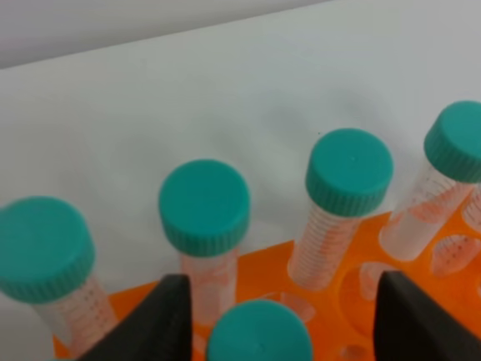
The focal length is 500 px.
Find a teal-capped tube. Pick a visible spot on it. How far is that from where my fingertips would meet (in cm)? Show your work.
Where the fingertips would meet: at (284, 308), depth ≈ 12.4 cm
Teal-capped tube: at (259, 345), depth ≈ 9.4 cm
Forward = object depth - fingertip depth = 9.4 - 12.4 = -3.0 cm
Right of the fingertips ≈ -0.5 cm
Down from the fingertips ≈ -0.1 cm
Distance = √(forward² + right² + down²) = √((-3.0)² + (-0.5)² + (-0.1)²) = 3.0 cm
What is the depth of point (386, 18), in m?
0.350
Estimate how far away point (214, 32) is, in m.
0.331
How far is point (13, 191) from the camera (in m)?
0.245
